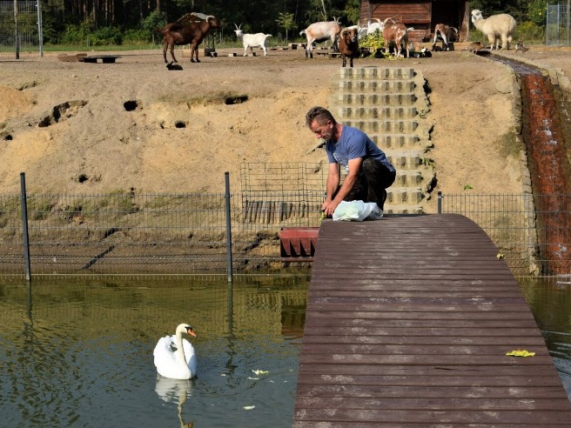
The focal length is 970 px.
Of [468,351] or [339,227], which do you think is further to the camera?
[339,227]

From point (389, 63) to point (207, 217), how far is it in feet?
39.2

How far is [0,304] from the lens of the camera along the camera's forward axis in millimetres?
17313

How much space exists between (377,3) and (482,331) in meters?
41.3

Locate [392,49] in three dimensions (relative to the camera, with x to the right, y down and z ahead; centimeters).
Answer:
(381, -590, 3470)

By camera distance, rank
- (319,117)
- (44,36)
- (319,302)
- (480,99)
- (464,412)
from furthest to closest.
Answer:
(44,36) > (480,99) > (319,117) > (319,302) > (464,412)

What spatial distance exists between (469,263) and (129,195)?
11.7 meters

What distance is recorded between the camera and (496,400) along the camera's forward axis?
320 inches

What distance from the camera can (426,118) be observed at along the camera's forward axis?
24.3 m

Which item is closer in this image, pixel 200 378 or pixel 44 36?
pixel 200 378

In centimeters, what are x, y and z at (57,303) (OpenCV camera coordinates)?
(-408, 159, 1737)

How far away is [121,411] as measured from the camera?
11639mm

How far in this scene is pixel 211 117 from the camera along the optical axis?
25136mm

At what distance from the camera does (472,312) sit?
970 cm

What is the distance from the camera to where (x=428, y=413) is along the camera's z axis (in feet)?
26.1

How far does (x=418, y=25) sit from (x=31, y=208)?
3116cm

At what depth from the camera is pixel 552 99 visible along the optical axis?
2480 cm

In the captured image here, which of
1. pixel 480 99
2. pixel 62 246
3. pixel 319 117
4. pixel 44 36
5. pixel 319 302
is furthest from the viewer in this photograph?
pixel 44 36

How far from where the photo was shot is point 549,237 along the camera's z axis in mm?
19667

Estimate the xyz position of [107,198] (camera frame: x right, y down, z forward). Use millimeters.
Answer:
(-3993, -342, 21829)

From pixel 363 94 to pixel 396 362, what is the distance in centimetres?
1723

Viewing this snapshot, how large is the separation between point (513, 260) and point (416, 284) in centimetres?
919

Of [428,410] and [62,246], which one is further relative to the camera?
[62,246]
